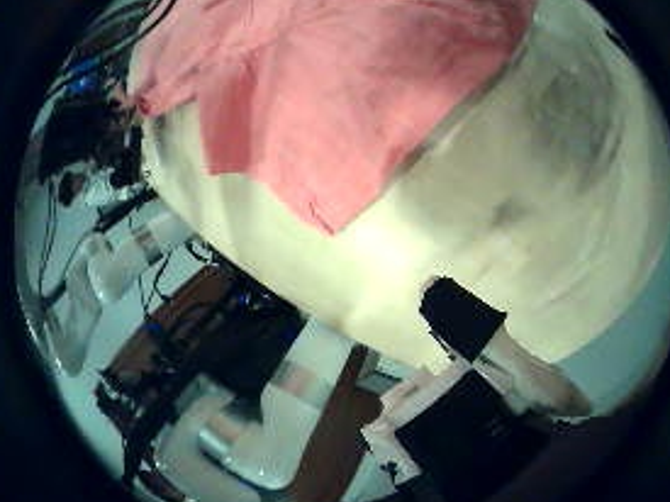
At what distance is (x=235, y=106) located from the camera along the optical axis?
10.0cm

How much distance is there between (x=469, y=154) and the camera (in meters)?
0.085

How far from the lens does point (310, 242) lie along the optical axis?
7.55 inches

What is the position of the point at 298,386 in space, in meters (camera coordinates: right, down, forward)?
(-0.054, 0.192, 0.226)

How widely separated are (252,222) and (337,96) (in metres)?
0.177

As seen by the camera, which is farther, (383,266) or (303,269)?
(303,269)

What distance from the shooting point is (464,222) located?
11.1cm

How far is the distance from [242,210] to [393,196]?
18.2cm

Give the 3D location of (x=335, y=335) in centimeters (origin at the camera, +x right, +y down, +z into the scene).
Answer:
(-0.1, 13.9, 29.1)

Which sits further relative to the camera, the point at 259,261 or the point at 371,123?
the point at 259,261

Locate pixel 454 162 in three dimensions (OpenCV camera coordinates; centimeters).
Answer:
(7.4, -5.5, 9.2)

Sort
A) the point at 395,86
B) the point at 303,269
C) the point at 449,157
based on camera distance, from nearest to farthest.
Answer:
1. the point at 395,86
2. the point at 449,157
3. the point at 303,269

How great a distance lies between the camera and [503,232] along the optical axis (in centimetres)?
10.0

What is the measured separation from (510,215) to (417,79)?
0.106m

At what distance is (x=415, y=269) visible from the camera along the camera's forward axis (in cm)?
15.4

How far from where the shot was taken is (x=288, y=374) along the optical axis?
9.55 inches

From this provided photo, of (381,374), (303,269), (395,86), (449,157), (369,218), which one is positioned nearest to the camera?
(395,86)

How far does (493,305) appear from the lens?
138 mm

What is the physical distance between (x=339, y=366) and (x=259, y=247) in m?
0.221

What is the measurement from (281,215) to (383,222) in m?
0.107

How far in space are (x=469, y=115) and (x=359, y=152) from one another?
72 mm

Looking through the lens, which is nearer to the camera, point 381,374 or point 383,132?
point 383,132

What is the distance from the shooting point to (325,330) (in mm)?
294
